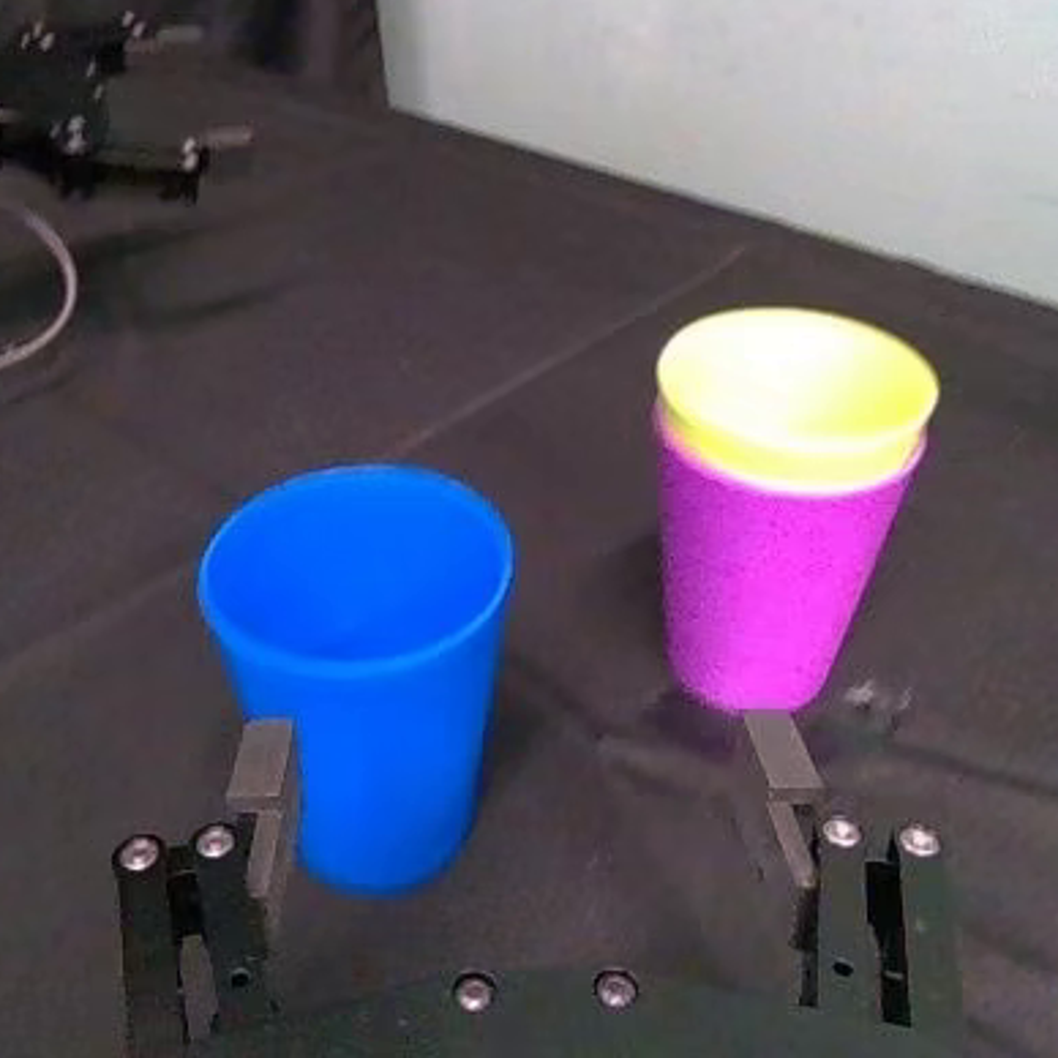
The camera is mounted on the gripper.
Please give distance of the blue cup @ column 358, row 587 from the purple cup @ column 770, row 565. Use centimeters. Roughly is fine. 10 cm
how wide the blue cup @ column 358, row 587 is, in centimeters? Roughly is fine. 5 cm
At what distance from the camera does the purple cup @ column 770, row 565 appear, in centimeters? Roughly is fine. 25 cm
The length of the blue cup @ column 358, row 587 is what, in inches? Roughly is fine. 4 in
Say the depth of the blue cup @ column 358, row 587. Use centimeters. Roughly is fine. 26 cm
